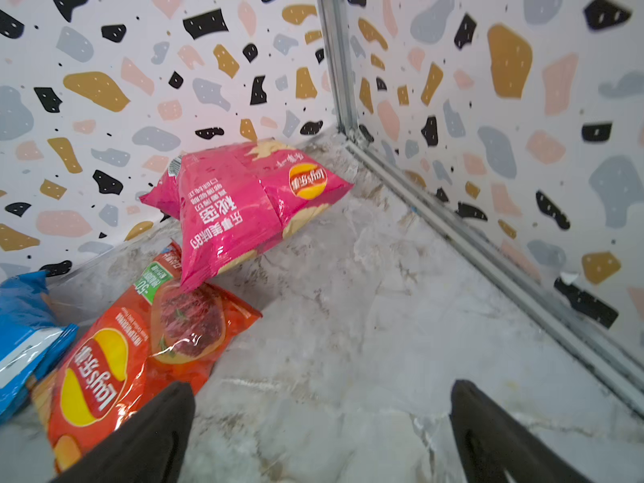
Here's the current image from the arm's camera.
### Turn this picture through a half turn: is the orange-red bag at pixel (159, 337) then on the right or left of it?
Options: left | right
right

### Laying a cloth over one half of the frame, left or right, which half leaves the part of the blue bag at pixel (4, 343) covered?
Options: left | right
left

